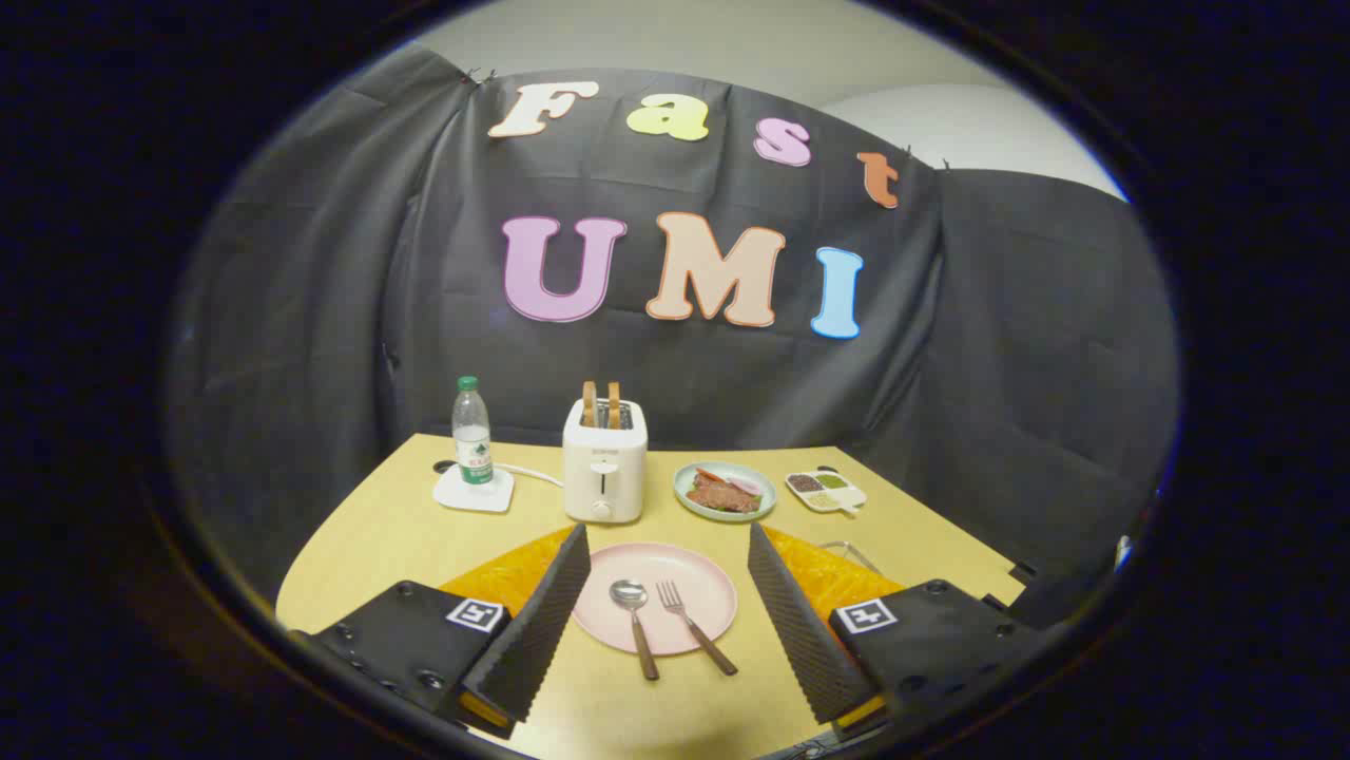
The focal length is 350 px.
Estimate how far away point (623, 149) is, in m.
0.63
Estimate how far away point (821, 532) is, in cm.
53.8
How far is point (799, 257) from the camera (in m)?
0.81
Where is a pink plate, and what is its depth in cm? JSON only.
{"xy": [649, 563], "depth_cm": 40.9}
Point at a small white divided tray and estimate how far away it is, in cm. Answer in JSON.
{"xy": [827, 499], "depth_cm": 62.9}
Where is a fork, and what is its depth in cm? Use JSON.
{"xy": [672, 603], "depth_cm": 34.4}
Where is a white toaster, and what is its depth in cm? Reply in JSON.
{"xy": [602, 450], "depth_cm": 44.4}
